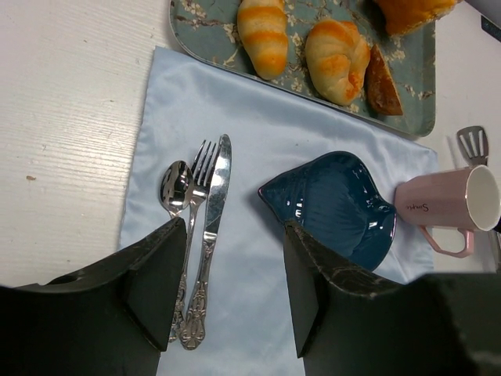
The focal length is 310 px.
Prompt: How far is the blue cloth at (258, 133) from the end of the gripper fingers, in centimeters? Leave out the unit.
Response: 23.6

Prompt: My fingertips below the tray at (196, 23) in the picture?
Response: yes

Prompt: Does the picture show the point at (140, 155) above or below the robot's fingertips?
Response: above

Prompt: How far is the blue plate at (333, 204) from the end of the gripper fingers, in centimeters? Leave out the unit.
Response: 26.5

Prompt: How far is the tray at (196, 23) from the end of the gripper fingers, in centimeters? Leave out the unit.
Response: 28.4

